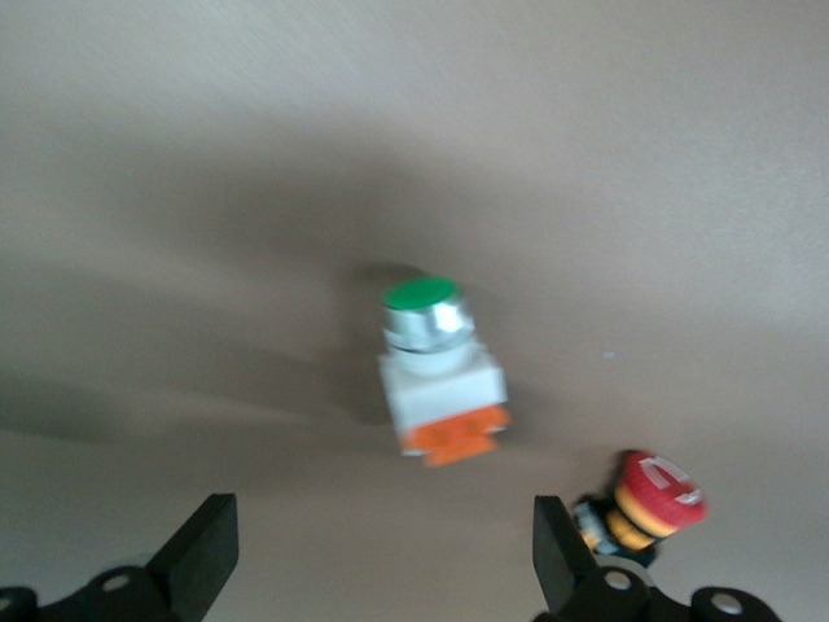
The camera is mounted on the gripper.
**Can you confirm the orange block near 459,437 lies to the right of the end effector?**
yes

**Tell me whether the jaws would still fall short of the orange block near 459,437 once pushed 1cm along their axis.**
yes

